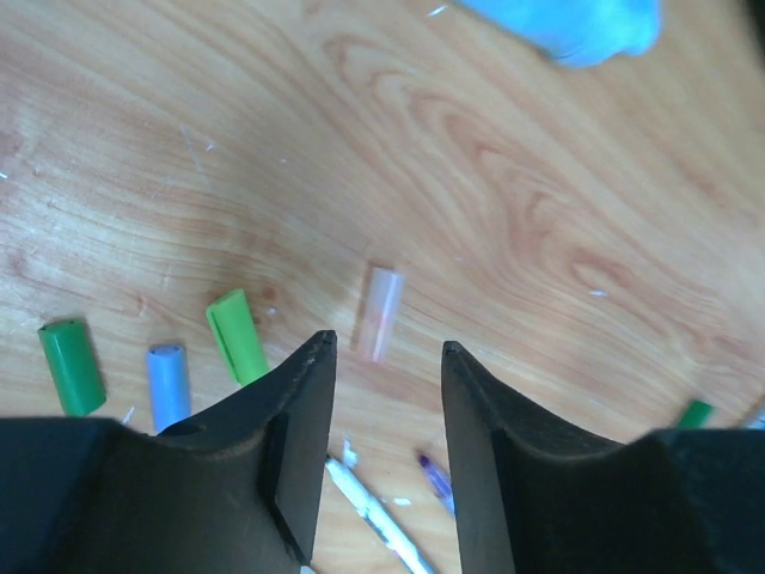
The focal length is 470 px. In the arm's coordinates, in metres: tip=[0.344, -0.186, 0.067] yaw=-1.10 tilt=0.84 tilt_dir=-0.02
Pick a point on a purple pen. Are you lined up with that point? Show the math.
Purple pen: at (436, 477)
Where the gripper would land if lowered straight down: (334, 318)
Error right in the picture ~ 0.051 m
Error up in the picture ~ -0.082 m
Picture right, in the arm's axes = (cos(yaw), sin(yaw)) = (cos(-1.10), sin(-1.10)) = (0.454, -0.891)
Picture up, in the arm's axes = (-sin(yaw), cos(yaw)) = (0.891, 0.454)
Move = error right * picture right + error up * picture up = 0.051 * (0.454, -0.891) + (-0.082) * (0.891, 0.454) = (-0.050, -0.083) m
Goal = tip + move = (0.344, -0.186) + (-0.050, -0.083) = (0.294, -0.269) m
Distance to move = sqrt((-0.050)**2 + (-0.083)**2) = 0.097 m
Lined up (within 0.02 m)? 0.097 >= 0.02, so no
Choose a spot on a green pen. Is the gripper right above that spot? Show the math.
Green pen: at (230, 316)
Where the gripper would land if lowered straight down: (334, 318)
Error right in the picture ~ -0.043 m
Error up in the picture ~ 0.006 m
Picture right, in the arm's axes = (cos(yaw), sin(yaw)) = (cos(-1.10), sin(-1.10)) = (0.454, -0.891)
Picture up, in the arm's axes = (-sin(yaw), cos(yaw)) = (0.891, 0.454)
Move = error right * picture right + error up * picture up = -0.043 * (0.454, -0.891) + 0.006 * (0.891, 0.454) = (-0.014, 0.041) m
Goal = tip + move = (0.344, -0.186) + (-0.014, 0.041) = (0.330, -0.145) m
Distance to move = sqrt((-0.014)**2 + 0.041**2) = 0.043 m
Lined up (within 0.02 m)? 0.043 >= 0.02, so no
